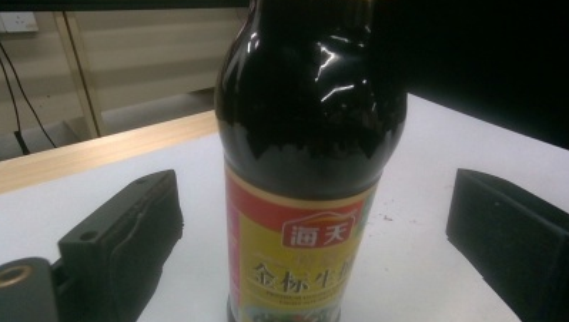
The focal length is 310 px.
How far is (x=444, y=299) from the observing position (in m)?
0.220

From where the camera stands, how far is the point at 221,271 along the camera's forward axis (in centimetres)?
22.7

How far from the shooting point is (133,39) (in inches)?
52.27

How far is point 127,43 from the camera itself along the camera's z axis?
4.321 ft

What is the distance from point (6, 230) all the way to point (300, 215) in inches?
10.67

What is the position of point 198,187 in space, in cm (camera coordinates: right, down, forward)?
(-8.5, 2.6, 30.7)

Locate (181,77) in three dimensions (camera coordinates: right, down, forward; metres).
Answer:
(-0.523, -0.424, 1.574)

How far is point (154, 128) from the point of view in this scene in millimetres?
436

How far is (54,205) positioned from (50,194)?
1.9cm

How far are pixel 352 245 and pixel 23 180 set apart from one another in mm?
357

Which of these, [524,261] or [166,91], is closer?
[524,261]

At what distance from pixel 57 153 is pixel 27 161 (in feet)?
0.097

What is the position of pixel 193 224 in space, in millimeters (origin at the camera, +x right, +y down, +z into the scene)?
(-78, 55, 265)

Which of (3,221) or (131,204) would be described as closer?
(131,204)

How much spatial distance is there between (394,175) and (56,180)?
1.154ft

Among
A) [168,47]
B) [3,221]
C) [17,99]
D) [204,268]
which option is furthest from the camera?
[168,47]

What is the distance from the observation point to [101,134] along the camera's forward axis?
4.610 feet

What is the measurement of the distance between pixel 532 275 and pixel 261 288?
92mm

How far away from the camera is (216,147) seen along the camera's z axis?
0.372 metres

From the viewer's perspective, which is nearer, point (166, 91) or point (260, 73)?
point (260, 73)

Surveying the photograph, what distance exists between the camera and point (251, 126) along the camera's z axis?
0.088 meters

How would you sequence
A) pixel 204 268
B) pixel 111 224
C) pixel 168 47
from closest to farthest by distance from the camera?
pixel 111 224 → pixel 204 268 → pixel 168 47

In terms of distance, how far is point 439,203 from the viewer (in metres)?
0.314
